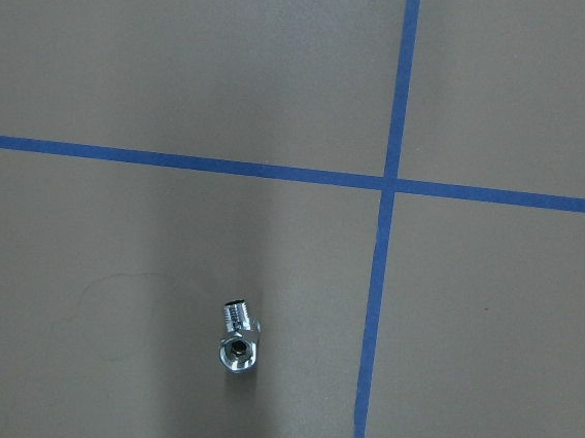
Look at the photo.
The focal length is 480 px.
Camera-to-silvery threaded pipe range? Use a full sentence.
Measured from the camera, the silvery threaded pipe is 33.0cm away.
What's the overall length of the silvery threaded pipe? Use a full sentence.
At full length, the silvery threaded pipe measures close to 4.8cm.
